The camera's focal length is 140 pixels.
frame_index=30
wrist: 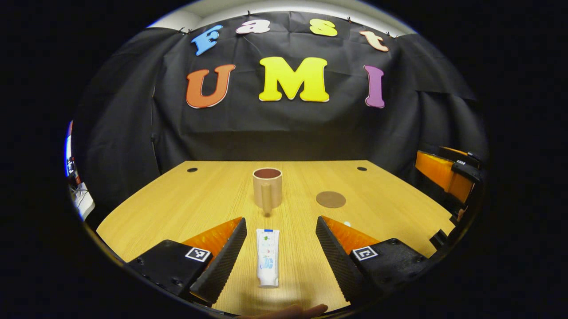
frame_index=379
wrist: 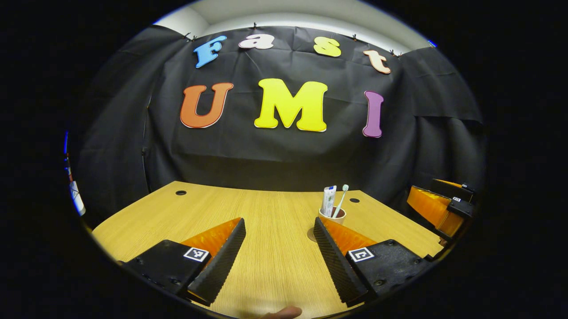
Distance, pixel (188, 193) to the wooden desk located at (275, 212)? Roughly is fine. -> Roughly 0.38 meters
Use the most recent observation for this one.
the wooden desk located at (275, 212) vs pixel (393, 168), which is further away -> Pixel (393, 168)
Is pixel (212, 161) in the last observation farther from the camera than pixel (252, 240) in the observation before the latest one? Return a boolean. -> True
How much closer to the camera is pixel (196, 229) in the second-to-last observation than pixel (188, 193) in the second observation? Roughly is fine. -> 0.27 meters
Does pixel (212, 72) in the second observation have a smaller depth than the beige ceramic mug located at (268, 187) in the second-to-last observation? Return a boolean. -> False
